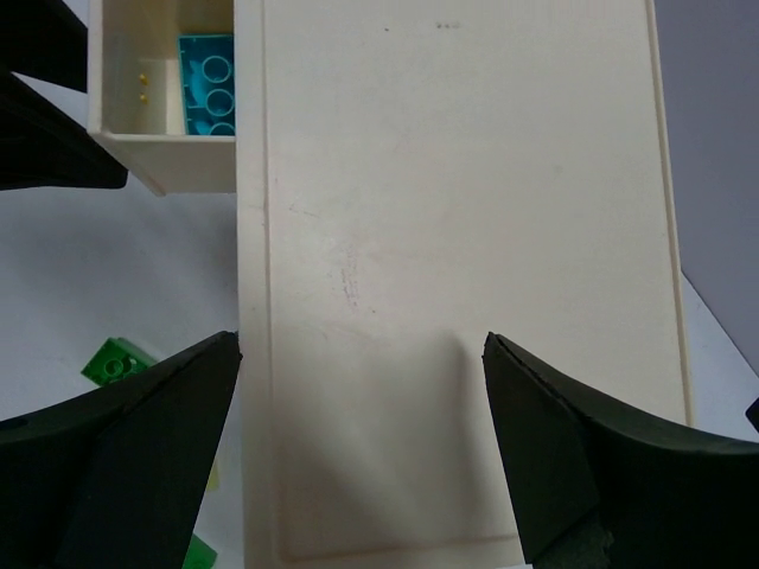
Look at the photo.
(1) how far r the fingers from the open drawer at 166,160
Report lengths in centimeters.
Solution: 10.5
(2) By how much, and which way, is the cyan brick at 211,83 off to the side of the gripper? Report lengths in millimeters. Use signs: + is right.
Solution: -69
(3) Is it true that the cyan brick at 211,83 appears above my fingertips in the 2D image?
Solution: yes
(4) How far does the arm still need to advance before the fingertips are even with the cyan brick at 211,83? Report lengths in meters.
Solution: 0.119
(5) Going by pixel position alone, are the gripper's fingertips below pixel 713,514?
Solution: no
